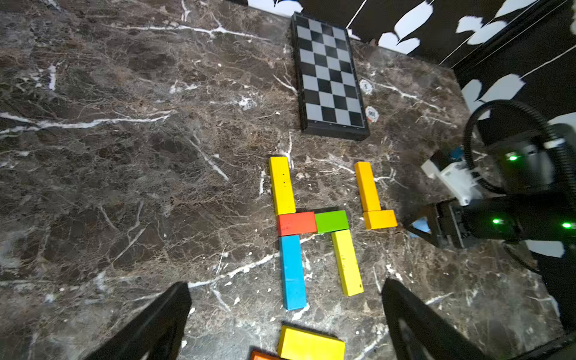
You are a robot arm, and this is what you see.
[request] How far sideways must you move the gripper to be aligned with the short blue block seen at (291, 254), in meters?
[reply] right: 0.011
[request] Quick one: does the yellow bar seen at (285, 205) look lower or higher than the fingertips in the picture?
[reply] higher
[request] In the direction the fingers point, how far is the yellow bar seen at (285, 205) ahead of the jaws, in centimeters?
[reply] 19.8
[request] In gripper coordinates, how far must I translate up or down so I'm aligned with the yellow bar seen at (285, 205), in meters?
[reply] down: 0.093
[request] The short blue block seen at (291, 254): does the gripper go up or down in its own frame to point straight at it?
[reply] down
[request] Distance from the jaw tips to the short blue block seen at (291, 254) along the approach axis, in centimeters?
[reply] 15.0
